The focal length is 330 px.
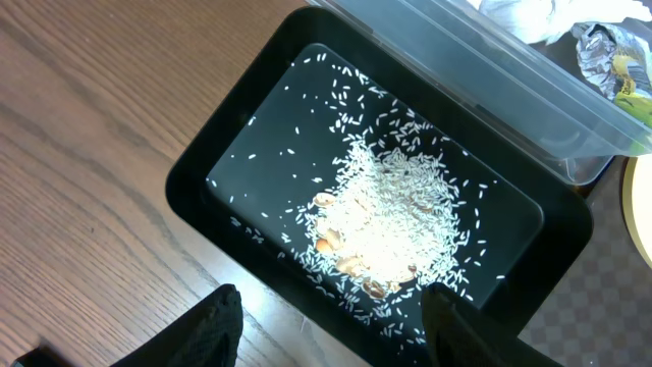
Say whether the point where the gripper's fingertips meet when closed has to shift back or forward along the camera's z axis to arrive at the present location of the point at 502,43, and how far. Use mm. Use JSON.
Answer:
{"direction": "forward", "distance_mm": 87}

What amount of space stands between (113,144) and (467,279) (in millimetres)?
324

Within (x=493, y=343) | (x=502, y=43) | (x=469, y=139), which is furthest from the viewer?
(x=469, y=139)

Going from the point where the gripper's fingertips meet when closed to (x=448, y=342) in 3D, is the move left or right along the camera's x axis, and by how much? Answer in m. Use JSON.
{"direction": "right", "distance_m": 0.026}

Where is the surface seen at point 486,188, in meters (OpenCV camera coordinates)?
(0.132, 0.003, 0.274)

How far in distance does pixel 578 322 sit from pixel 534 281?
2.63 inches

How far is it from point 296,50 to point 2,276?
322 millimetres

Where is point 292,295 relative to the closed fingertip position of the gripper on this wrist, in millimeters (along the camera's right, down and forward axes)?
(-26, 50, 156)

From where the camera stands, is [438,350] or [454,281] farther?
[454,281]

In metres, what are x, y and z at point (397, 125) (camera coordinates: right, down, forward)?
(0.058, -0.049, 0.278)

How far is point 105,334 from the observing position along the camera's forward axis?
0.927 feet

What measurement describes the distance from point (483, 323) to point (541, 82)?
17.6cm

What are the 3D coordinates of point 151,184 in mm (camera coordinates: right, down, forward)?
(-153, 0, 285)

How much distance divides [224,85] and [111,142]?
0.111m

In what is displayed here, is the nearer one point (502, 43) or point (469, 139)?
point (502, 43)

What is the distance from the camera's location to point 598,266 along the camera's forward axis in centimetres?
27.1

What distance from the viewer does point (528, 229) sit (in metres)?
0.273

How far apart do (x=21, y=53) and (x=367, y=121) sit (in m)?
0.313

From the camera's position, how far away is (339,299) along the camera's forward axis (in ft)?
0.904

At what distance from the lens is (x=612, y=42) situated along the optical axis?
8.62 inches

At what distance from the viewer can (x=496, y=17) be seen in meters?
0.266

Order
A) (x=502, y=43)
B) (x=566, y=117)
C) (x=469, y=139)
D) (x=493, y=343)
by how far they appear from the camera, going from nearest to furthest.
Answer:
(x=493, y=343) < (x=502, y=43) < (x=566, y=117) < (x=469, y=139)

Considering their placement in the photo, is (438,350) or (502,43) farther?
(502,43)

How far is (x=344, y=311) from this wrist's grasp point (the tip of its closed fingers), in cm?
19.4

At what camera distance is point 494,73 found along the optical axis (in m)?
0.215

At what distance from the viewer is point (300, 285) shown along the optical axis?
0.271 m

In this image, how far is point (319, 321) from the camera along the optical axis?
244 millimetres
